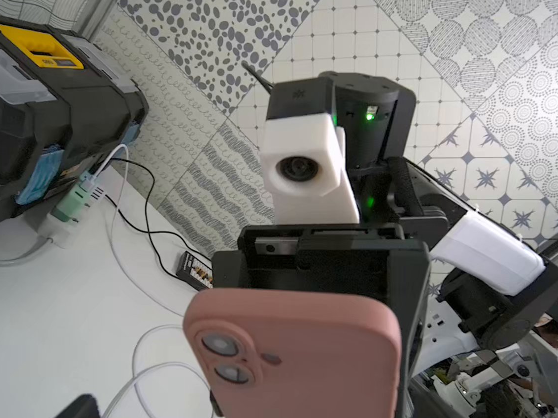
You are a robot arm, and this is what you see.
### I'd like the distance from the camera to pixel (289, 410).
In this image, the depth of pixel (289, 410) is roughly 5.1 inches.

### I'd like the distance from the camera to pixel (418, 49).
In this image, the depth of pixel (418, 49) is roughly 26.5 inches.

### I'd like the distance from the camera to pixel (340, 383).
In this image, the depth of pixel (340, 383) is roughly 4.5 inches.

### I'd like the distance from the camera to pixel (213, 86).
In this image, the depth of pixel (213, 86) is roughly 28.6 inches.

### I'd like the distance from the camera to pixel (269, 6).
In this image, the depth of pixel (269, 6) is roughly 26.9 inches.

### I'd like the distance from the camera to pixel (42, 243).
In this image, the depth of pixel (42, 243) is roughly 18.2 inches.

